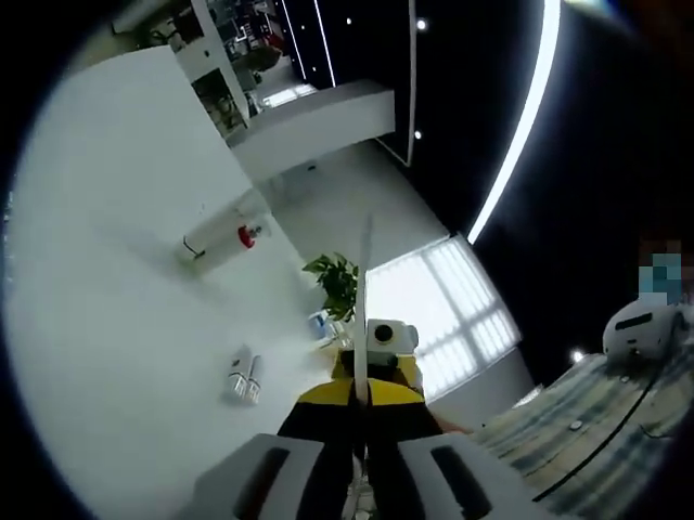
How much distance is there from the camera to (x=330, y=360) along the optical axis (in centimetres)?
107.9

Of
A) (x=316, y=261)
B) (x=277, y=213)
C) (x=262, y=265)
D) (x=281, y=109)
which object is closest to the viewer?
(x=262, y=265)

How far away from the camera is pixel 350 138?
2.668 metres

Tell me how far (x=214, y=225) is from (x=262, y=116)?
291.8 centimetres

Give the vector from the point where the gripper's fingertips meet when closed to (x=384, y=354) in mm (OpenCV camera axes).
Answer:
(34, 44, 133)

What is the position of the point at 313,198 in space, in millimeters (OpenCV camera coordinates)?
(-644, -1121, 3236)

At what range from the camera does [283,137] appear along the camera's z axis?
2.291 m

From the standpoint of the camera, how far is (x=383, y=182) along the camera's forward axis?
329.4cm

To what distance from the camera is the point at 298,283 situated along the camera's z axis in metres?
1.240

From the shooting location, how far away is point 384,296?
9.019ft

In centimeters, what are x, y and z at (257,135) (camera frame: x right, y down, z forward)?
(-115.7, -160.6, 212.3)

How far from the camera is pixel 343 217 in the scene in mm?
3102

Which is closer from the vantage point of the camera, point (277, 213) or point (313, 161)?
point (277, 213)

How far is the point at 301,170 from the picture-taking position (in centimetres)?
345.4

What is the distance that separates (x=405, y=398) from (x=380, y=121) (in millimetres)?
3263

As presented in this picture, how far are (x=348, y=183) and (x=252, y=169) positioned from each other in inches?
57.65

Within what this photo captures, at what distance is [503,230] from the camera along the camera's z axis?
2.309 m

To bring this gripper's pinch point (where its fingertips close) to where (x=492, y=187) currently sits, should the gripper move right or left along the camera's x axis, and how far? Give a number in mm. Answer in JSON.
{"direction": "right", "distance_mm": 1241}

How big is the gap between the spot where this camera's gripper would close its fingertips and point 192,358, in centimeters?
27.5

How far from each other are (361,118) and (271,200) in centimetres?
182.5

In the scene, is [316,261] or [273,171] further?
[273,171]

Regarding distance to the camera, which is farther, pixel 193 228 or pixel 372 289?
pixel 372 289

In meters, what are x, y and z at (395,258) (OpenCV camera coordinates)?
(0.479, -0.202, 2.872)

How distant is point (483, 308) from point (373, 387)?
2.998 meters

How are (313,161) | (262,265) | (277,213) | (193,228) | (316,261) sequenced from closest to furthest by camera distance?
1. (193,228)
2. (262,265)
3. (316,261)
4. (277,213)
5. (313,161)

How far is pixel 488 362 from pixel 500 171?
2.168m

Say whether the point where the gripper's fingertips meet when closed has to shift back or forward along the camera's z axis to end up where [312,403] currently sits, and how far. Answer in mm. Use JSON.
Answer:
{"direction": "back", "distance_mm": 41}
